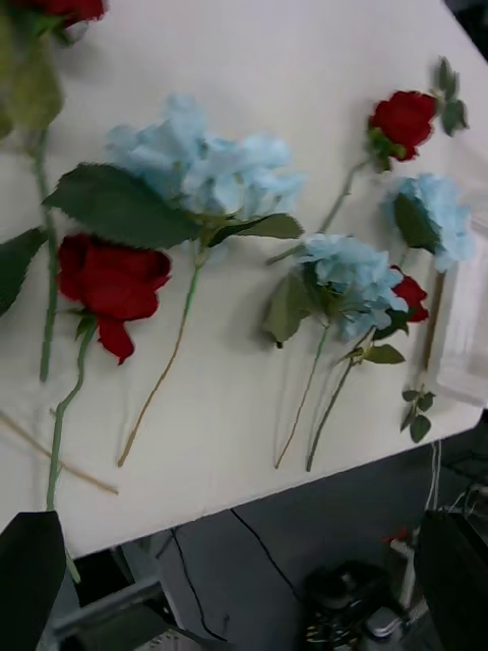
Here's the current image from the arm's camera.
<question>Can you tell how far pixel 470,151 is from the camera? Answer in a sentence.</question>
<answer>The depth is 72.4 cm.</answer>
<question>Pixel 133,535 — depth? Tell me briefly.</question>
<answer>Maybe 39.7 cm.</answer>
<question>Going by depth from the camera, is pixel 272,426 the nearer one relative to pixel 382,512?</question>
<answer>Yep</answer>
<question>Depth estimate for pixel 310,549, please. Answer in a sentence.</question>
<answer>The depth is 202.6 cm.</answer>
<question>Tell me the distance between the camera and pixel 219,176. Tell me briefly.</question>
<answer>Roughly 27.0 cm from the viewpoint.</answer>
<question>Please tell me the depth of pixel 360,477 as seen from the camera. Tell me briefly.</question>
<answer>Roughly 223.3 cm from the viewpoint.</answer>
